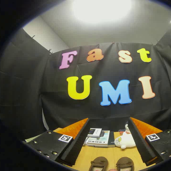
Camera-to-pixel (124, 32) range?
It's 55.8 in away.
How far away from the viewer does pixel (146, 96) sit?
Its depth is about 24.7 in.
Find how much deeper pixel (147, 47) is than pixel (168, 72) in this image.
About 9.3 in.
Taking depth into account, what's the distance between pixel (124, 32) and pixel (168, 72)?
roughly 67.7 in
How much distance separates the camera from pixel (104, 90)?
Roughly 32.3 in.
